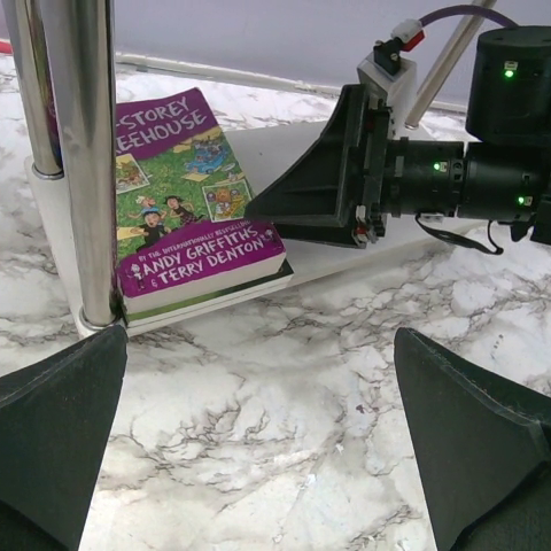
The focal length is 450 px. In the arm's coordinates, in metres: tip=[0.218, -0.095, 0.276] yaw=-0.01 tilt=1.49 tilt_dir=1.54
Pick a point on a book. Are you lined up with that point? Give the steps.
Book: at (191, 255)
Going straight down, the gripper lands at: (180, 487)
Error right in the image ≈ -0.020 m, after correcting for the viewing angle (in raw pixels, the point is right of the landing spot)
Error up in the image ≈ 0.145 m
Image right, in the arm's axes = (cos(yaw), sin(yaw)) = (cos(-0.01), sin(-0.01)) = (1.000, -0.010)
Image up, in the arm's axes = (-sin(yaw), cos(yaw)) = (0.010, 1.000)
Move = error right × image right + error up × image up = -0.020 × (1.000, -0.010) + 0.145 × (0.010, 1.000) = (-0.019, 0.145) m
Target = tip + move = (0.218, -0.095) + (-0.019, 0.145) = (0.199, 0.050) m
Length of the move = √((-0.019)² + 0.145²) = 0.146 m
Lined up (within 0.02 m)? 0.146 ≥ 0.02, so no
